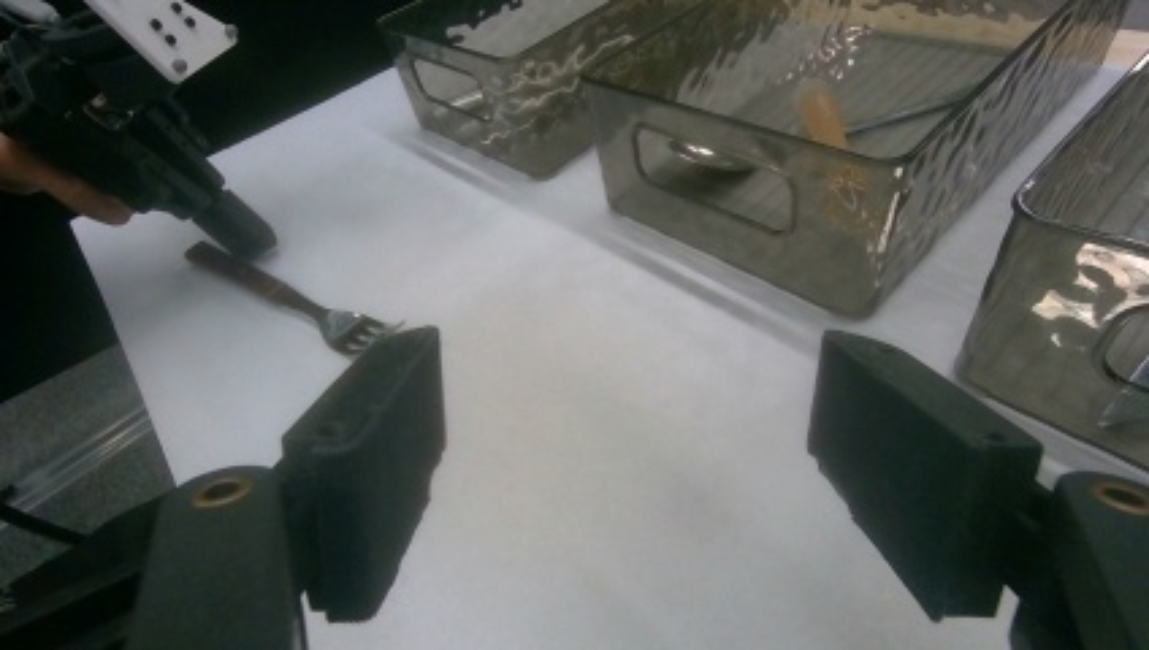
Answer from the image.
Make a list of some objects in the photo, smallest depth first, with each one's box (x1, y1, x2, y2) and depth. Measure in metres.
1. gray translucent plastic bin: [957, 57, 1149, 466], 0.173 m
2. gray translucent plastic bin: [583, 0, 1127, 317], 0.200 m
3. metal spoon: [667, 89, 970, 173], 0.307 m
4. gray translucent plastic bin: [379, 0, 699, 179], 0.317 m

